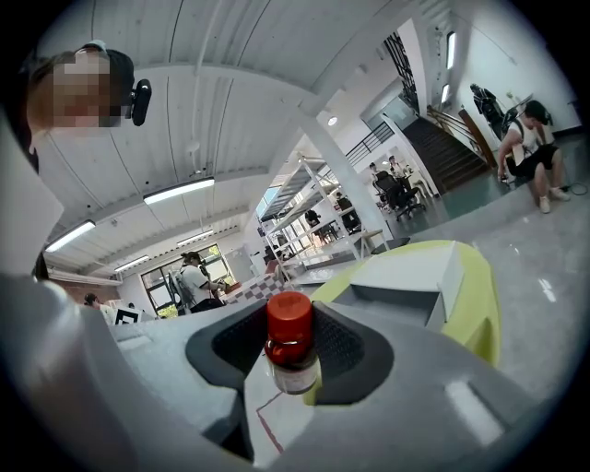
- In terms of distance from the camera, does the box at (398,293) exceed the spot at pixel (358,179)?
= Nope.
